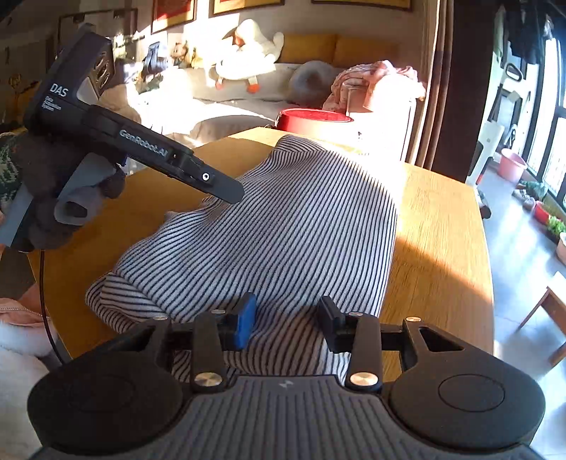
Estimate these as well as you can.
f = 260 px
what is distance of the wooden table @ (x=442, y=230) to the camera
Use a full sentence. The range from the camera to the wooden table @ (x=442, y=230) is 11.8 in.
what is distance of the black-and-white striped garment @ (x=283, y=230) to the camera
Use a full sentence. The range from the camera to the black-and-white striped garment @ (x=283, y=230) is 7.9 in.
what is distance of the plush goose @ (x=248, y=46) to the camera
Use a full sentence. The range from the camera to the plush goose @ (x=248, y=46) is 60.8 in.
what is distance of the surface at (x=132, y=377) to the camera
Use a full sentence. The range from the camera to the surface at (x=132, y=377) is 2.0 in.
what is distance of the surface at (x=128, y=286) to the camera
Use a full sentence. The range from the camera to the surface at (x=128, y=286) is 5.7 in.
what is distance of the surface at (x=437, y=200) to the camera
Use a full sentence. The range from the camera to the surface at (x=437, y=200) is 14.5 in.
